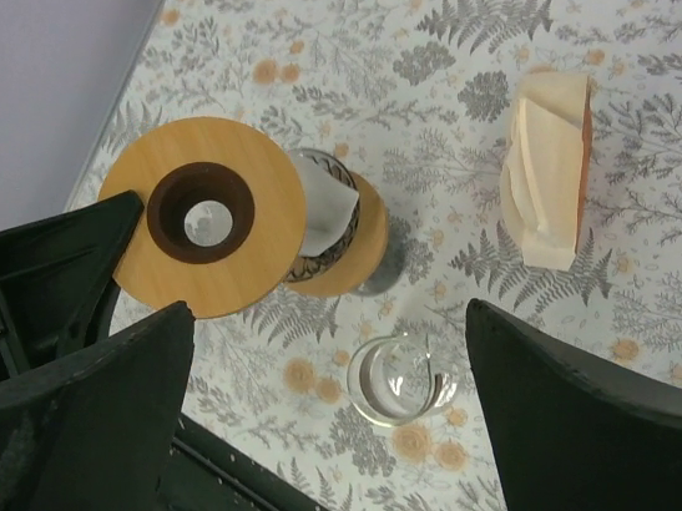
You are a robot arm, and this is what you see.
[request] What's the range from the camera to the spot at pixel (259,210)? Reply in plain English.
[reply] In this image, the depth of the spot at pixel (259,210) is roughly 27.8 cm.
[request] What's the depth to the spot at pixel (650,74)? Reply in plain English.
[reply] The camera is separated from the spot at pixel (650,74) by 49.6 cm.
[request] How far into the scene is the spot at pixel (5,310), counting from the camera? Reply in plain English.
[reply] From the viewpoint of this photo, the spot at pixel (5,310) is 23.8 cm away.
